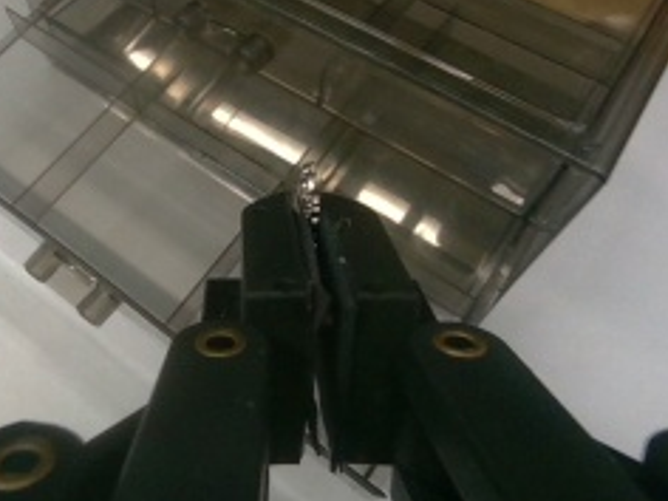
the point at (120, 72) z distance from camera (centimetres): 25
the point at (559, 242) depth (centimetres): 27
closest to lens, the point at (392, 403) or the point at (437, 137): point at (392, 403)
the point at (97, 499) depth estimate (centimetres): 6
